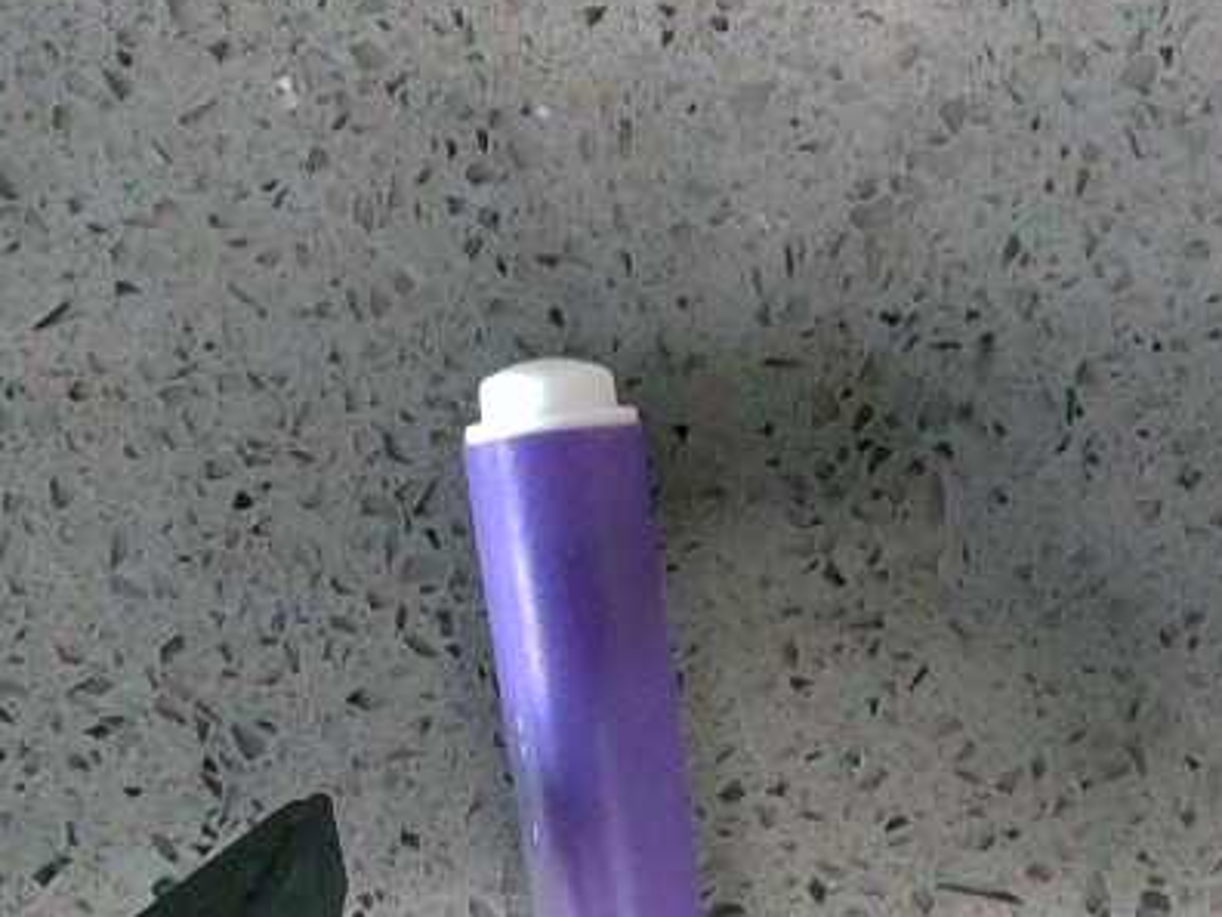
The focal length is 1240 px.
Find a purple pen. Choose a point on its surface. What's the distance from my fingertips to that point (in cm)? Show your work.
Where the fingertips would meet: pixel (823, 852), depth: about 10.2 cm
Purple pen: pixel (563, 498), depth: about 10.1 cm
Ahead = object depth - fingertip depth = 10.1 - 10.2 = -0.1 cm
Right of the fingertips: about -2.1 cm
Down from the fingertips: about -2.9 cm
Total distance = sqrt(ahead^2 + right^2 + down^2) = sqrt((-0.1)^2 + (-2.1)^2 + (-2.9)^2) = 3.6 cm
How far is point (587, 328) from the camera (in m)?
0.113
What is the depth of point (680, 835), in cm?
10.9
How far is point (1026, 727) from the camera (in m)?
0.118
